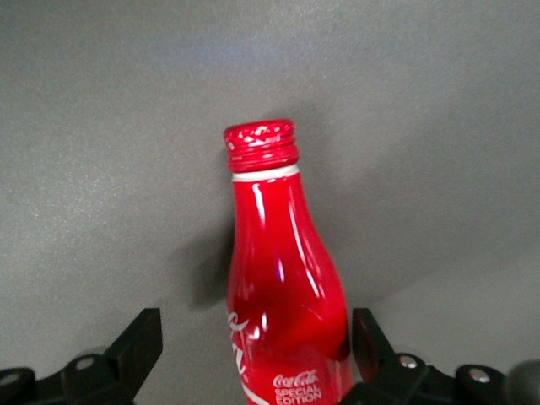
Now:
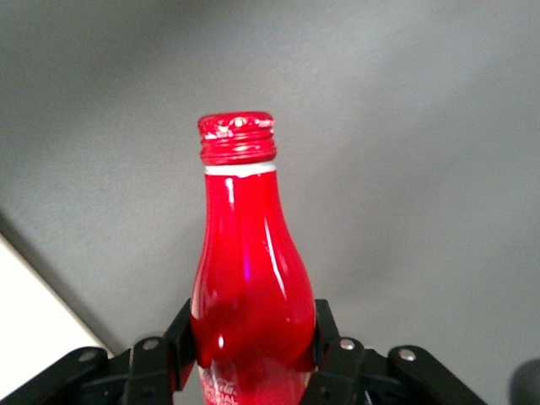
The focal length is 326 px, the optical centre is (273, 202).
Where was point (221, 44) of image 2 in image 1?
out of view
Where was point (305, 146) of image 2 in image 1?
[383, 89]
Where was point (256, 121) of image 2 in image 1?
moved
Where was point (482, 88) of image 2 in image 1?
out of view
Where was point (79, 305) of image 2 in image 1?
out of view
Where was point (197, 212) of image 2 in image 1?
[173, 211]
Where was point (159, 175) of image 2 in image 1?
[98, 138]
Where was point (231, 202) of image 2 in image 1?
moved
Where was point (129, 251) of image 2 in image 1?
[42, 280]
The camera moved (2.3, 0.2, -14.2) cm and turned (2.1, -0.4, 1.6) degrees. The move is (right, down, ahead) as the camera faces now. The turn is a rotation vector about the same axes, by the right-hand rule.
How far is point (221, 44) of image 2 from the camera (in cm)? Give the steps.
Match in image 1: out of view, so can't triangulate
Estimated depth: about 27.5 cm
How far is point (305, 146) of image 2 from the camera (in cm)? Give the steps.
Match in image 1: (383, 89)
Lens distortion: small
Without the rotation = (383, 89) rotated by (-2.1, 0.4, -1.6) degrees = (381, 99)
Disparity in x = 381 - 305 = 76 px
Pixels from centre = 381 - 273 = 108 px
Depth = (focal length * move right - pixels from centre * move ahead) / disparity = (326 * 2.3 - 108 * (-14.2)) / 76 = (749.8 - (-1533.6)) / 76 = 2283.4 / 76 = 30.0 cm
